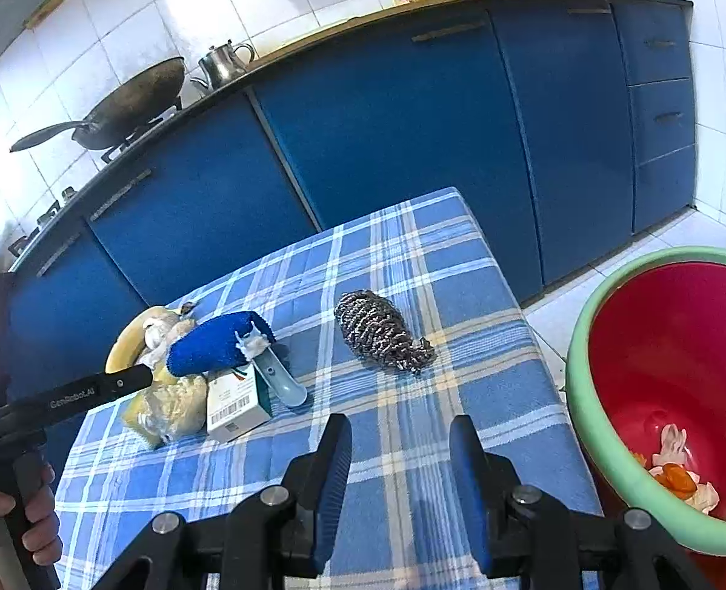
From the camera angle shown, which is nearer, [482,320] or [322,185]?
[482,320]

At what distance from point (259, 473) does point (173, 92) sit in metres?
0.857

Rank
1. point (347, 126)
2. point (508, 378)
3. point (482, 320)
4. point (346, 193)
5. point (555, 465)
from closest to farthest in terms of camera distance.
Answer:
point (555, 465)
point (508, 378)
point (482, 320)
point (347, 126)
point (346, 193)

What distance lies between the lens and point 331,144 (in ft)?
2.034

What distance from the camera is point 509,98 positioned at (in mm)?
638

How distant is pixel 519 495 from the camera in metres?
0.070

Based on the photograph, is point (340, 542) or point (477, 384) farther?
point (477, 384)

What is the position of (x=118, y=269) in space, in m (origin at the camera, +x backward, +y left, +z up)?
(-0.619, 0.484, 0.062)

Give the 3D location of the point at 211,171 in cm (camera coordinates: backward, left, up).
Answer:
(-58.9, 26.6, 21.7)

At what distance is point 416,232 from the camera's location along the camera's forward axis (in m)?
0.376

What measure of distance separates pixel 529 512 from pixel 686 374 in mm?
372

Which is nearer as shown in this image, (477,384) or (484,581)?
(484,581)

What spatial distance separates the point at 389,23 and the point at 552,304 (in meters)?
0.797

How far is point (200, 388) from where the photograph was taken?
0.276m

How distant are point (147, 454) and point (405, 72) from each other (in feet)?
2.205

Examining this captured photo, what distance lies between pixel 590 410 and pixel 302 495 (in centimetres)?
16.8

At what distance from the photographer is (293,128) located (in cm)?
58.9

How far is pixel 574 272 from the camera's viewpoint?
3.149 ft

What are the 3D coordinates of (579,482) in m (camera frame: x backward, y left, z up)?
(-0.138, -0.102, -0.088)

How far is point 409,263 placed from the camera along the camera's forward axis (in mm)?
333

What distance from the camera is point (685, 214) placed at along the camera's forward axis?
3.084 ft

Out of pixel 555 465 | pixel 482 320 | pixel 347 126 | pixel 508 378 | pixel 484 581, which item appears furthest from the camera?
pixel 347 126

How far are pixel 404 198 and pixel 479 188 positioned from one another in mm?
166
